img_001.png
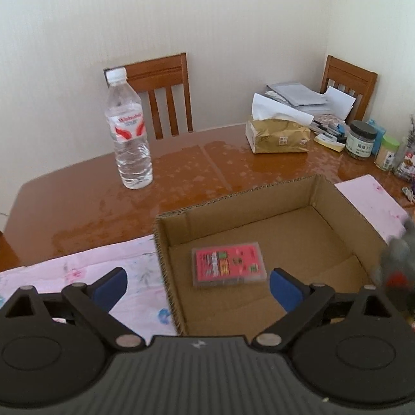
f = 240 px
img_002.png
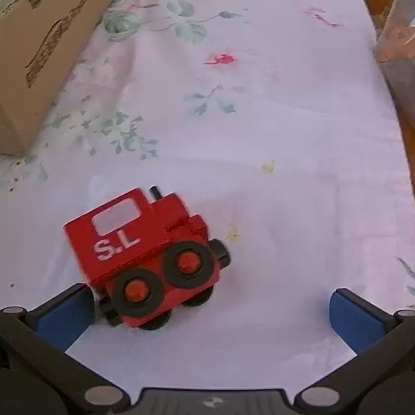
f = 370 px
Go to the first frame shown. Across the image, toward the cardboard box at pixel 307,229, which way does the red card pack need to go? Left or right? right
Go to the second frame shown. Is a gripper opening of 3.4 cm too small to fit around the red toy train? yes
